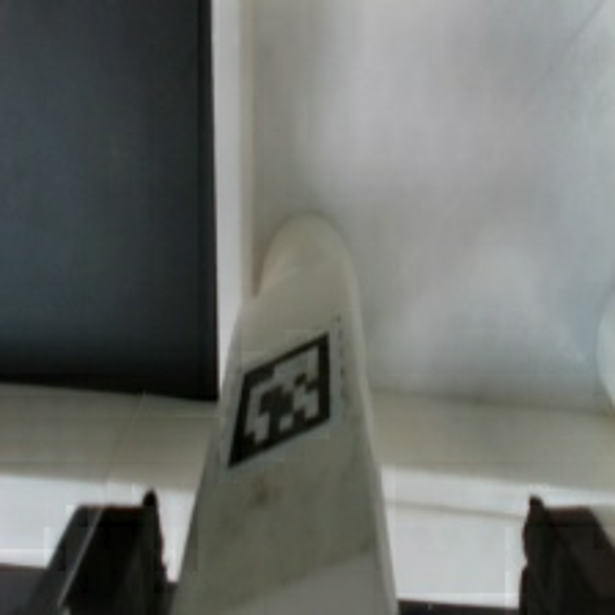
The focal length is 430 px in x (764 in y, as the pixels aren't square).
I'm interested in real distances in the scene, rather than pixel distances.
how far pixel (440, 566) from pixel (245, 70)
0.104 metres

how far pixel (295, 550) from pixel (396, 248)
0.089 metres

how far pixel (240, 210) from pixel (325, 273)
0.024 metres

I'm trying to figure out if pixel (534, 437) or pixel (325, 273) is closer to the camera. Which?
pixel (325, 273)

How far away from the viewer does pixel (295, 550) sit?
0.063 metres

